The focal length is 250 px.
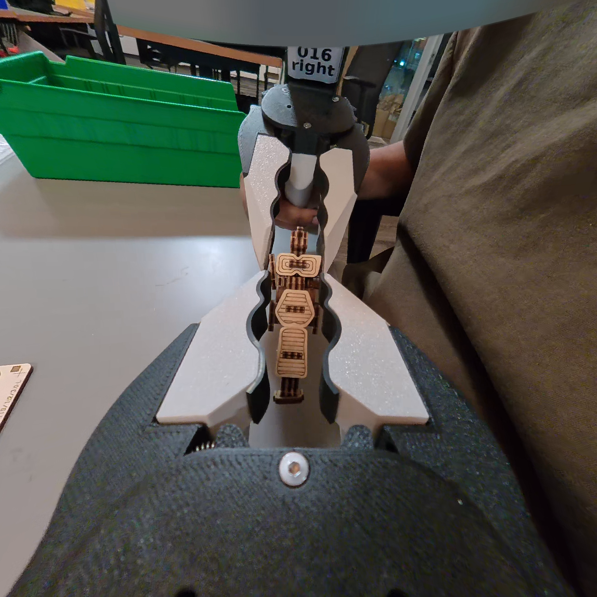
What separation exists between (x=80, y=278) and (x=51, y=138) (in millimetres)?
206

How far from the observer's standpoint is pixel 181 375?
0.243 feet

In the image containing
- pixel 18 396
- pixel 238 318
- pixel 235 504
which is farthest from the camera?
pixel 18 396

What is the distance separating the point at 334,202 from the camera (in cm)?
16.5

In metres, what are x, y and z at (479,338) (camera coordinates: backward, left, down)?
(-0.145, -0.105, 0.023)

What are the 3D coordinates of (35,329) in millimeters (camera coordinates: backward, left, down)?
(-186, 195, 23)

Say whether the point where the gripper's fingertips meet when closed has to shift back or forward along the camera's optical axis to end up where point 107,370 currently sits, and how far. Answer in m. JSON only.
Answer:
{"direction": "forward", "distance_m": 0.022}

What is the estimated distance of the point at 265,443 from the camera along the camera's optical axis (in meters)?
0.160

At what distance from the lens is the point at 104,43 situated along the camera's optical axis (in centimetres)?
233.6

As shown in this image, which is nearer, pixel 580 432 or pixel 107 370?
pixel 580 432

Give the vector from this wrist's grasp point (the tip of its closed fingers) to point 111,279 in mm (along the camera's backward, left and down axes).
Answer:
(-77, 172, -3)

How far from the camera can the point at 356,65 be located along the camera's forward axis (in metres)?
1.850

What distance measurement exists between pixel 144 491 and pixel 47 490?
0.143 meters

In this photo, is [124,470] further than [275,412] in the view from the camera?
No

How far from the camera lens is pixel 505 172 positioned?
0.154 meters

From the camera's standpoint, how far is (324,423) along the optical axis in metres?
0.174

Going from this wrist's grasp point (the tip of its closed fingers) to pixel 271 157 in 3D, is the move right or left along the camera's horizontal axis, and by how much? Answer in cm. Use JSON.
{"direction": "left", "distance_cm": 1.9}

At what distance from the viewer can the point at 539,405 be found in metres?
0.116

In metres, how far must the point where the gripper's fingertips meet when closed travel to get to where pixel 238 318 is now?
0.064

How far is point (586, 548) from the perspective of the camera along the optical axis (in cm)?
10.4

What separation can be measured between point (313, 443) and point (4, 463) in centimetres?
16.9

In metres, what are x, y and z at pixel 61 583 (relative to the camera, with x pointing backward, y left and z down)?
(-0.038, 0.036, 0.043)

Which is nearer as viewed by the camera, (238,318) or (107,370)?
(238,318)

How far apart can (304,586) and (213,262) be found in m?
0.262

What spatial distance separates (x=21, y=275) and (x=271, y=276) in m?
0.239

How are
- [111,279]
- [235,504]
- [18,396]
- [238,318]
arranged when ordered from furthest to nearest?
[111,279]
[18,396]
[238,318]
[235,504]
